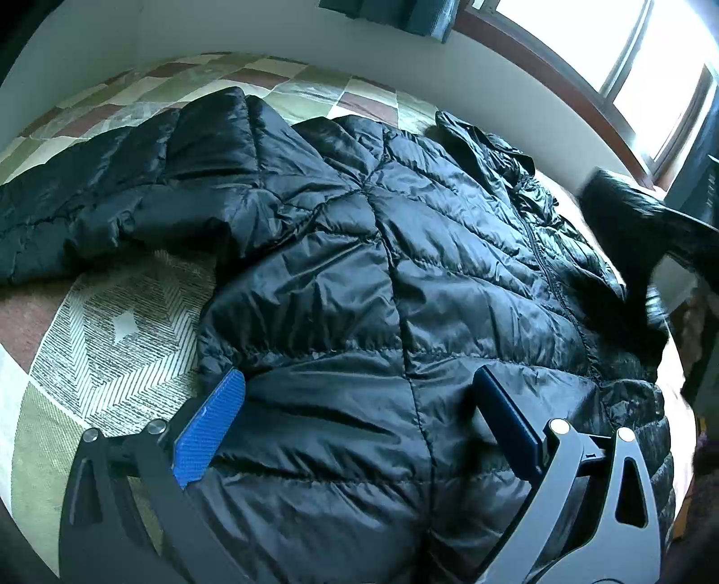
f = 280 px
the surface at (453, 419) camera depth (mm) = 107
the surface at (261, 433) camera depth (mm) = 89
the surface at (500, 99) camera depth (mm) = 523
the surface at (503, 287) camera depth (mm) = 187
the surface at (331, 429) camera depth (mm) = 94
